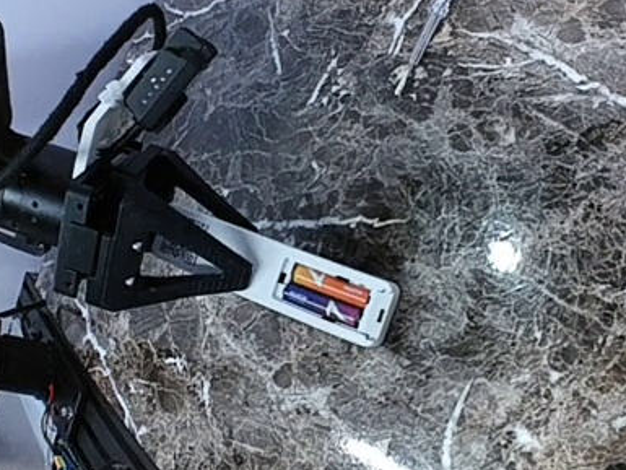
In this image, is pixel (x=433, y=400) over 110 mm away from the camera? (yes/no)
Yes
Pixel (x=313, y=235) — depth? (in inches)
Somewhere near 13.8 in.
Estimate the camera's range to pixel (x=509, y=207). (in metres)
Depth: 0.261 m.
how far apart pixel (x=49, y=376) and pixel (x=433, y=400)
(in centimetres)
Close to 45.8 cm.
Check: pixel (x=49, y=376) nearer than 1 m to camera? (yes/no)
Yes
